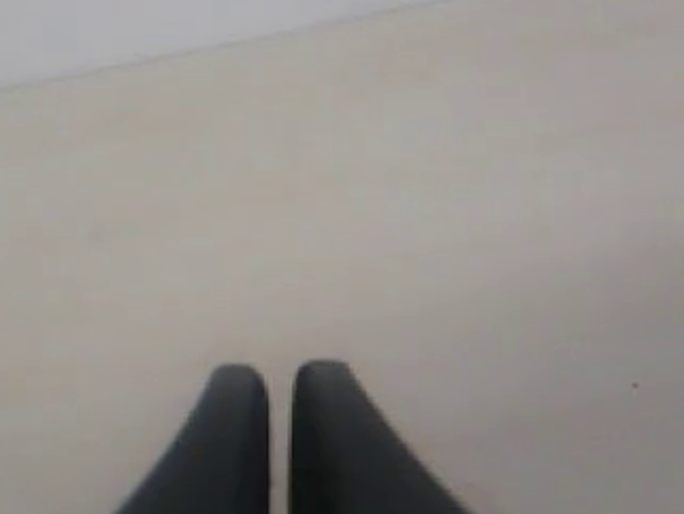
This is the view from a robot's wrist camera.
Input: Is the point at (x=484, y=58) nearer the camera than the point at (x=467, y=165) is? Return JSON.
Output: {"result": false}
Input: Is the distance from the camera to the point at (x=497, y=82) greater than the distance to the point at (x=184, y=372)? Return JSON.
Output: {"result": true}
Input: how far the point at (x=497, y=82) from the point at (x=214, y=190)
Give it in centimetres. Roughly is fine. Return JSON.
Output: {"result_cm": 17}
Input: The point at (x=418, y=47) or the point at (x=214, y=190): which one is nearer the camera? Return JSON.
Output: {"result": "point at (x=214, y=190)"}
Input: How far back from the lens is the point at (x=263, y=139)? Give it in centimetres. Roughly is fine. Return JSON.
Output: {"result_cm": 56}
